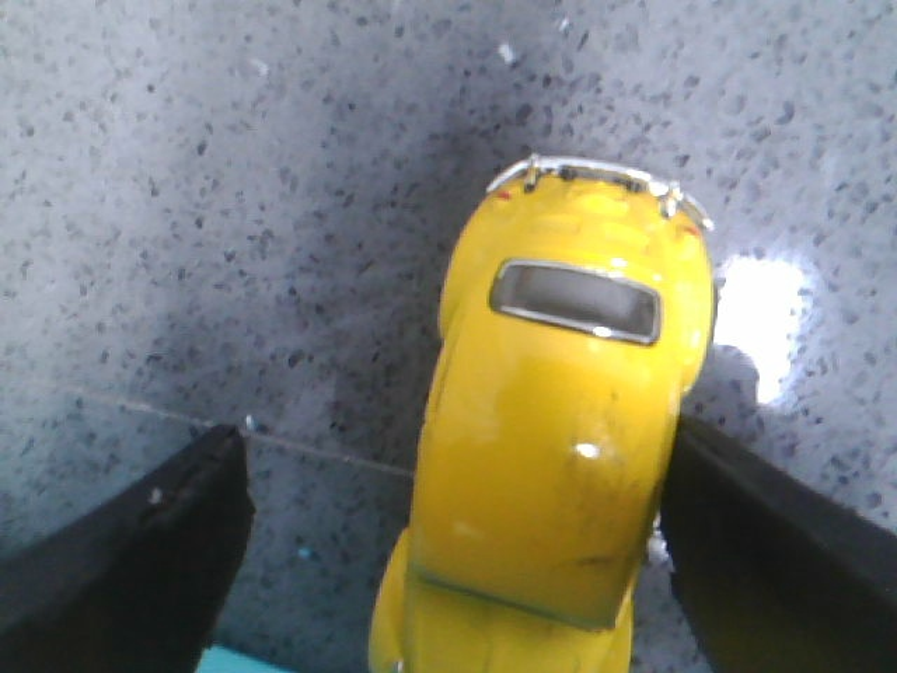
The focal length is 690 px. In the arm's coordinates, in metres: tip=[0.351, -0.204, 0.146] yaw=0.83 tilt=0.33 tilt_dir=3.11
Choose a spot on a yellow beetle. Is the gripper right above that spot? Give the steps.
Yellow beetle: pixel (578, 304)
Where the gripper would land: (447, 505)
Gap right in the image ≈ 0.020 m
Gap up in the image ≈ 0.037 m
Image right, in the arm's axes = (cos(yaw), sin(yaw)) = (cos(0.83), sin(0.83)) = (0.675, 0.738)
Image up, in the arm's axes = (-sin(yaw), cos(yaw)) = (-0.738, 0.675)
Move = gap right × image right + gap up × image up = 0.020 × (0.675, 0.738) + 0.037 × (-0.738, 0.675) = (-0.014, 0.040) m
Goal = tip + move = (0.351, -0.204) + (-0.014, 0.040) = (0.337, -0.164) m
Distance to move = √((-0.014)² + 0.040²) = 0.042 m
Lined up (within 0.02 m)? 0.042 ≥ 0.02, so no
